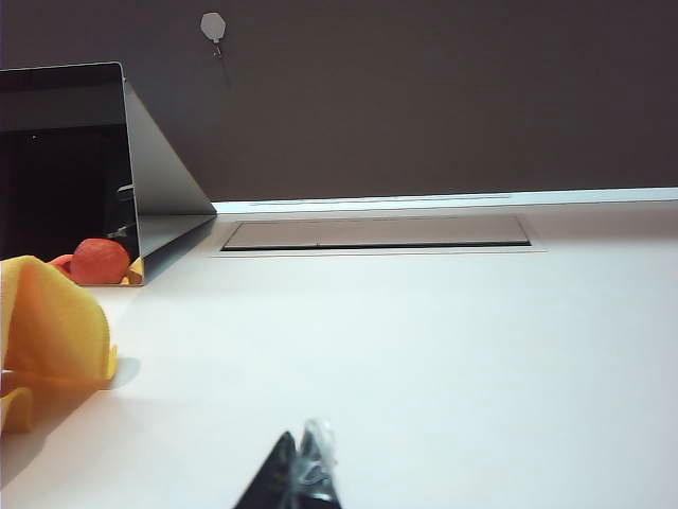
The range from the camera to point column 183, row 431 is 32.5 cm.
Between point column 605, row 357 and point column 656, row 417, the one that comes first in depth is point column 656, row 417.
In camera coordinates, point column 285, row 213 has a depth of 70.2 cm.
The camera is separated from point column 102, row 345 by 36.0 cm.
